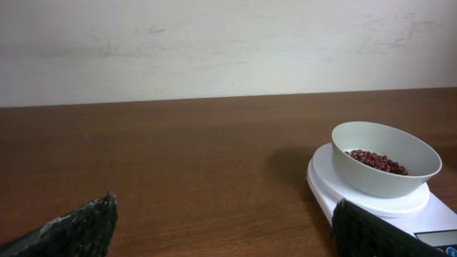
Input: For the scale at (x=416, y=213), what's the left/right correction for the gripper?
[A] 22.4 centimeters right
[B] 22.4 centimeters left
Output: [A]
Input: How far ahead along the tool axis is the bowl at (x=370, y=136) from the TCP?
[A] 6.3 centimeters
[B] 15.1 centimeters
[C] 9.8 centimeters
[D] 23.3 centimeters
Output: [D]
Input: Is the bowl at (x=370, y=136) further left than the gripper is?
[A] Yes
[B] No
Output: [B]
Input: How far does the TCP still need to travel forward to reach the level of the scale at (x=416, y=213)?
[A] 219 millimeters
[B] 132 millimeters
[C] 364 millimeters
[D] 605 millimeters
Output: [B]
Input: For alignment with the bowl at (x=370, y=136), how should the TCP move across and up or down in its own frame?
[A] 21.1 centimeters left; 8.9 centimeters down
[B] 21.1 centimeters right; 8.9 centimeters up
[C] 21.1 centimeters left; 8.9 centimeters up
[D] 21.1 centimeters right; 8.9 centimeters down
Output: [D]
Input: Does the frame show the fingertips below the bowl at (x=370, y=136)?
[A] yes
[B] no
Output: [A]
